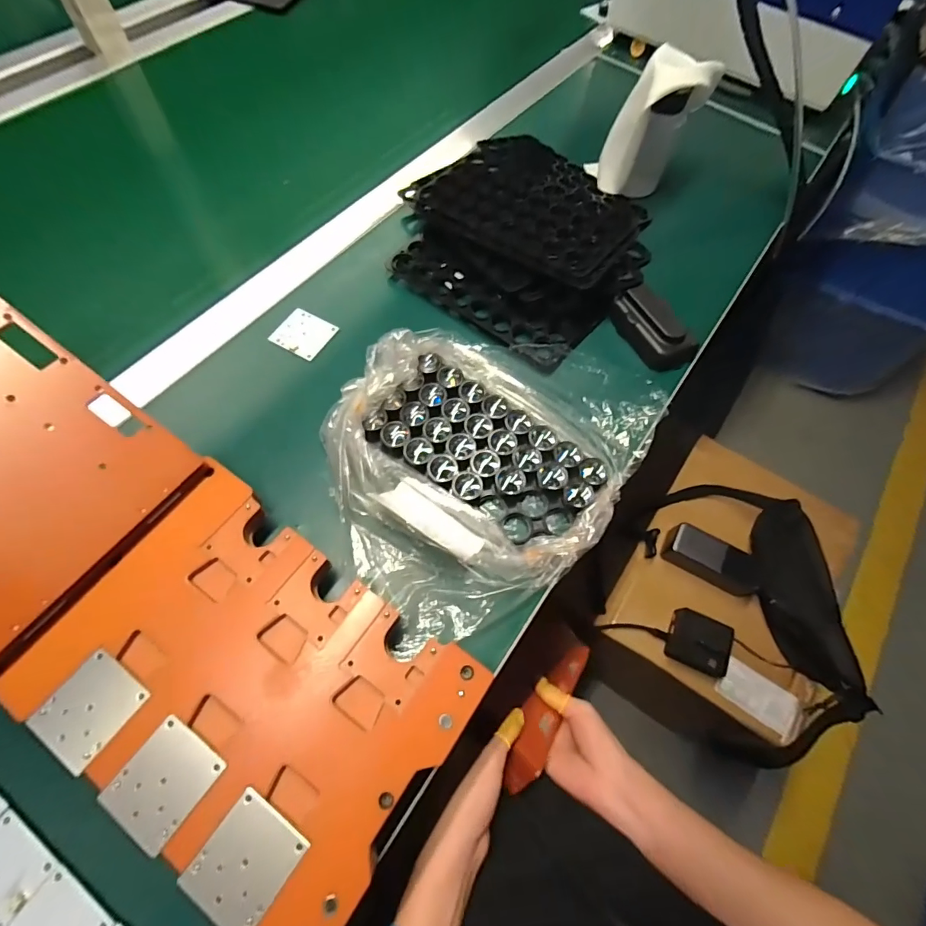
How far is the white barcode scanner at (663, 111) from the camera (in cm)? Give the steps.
Opposite edges: (692, 57), (610, 193)
Real span ~ 17.1 cm
Apparent span = sqrt((692 - 610)**2 + (193 - 57)**2) = 159 px
Focal length ~ 450 px
Depth = focal length * real span / apparent span = 450 * 17.1 / 159 = 48.4 cm
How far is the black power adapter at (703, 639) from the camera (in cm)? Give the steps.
Opposite edges: (668, 628), (730, 656)
Real span ~ 9.9 cm
Apparent span = sqrt((730 - 668)**2 + (656 - 628)**2) = 68 px
Depth = focal length * real span / apparent span = 450 * 9.9 / 68 = 65.5 cm
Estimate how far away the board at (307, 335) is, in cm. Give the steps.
Opposite edges: (268, 338), (338, 330)
Real span ~ 6.5 cm
Apparent span = sqrt((338 - 268)**2 + (338 - 330)**2) = 70 px
Depth = focal length * real span / apparent span = 450 * 6.5 / 70 = 41.8 cm
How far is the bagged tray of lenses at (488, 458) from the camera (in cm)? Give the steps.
Opposite edges: (340, 391), (605, 528)
Real span ~ 22.8 cm
Apparent span = sqrt((605 - 340)**2 + (528 - 391)**2) = 298 px
Depth = focal length * real span / apparent span = 450 * 22.8 / 298 = 34.4 cm
